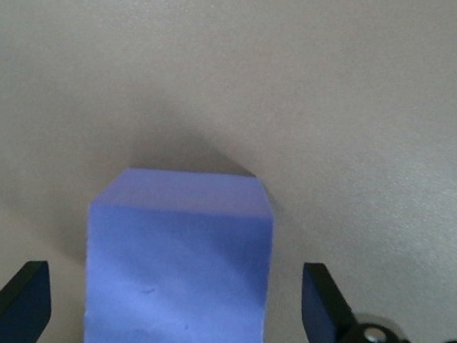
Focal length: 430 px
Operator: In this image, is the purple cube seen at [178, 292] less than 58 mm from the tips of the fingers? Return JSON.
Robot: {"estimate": true}
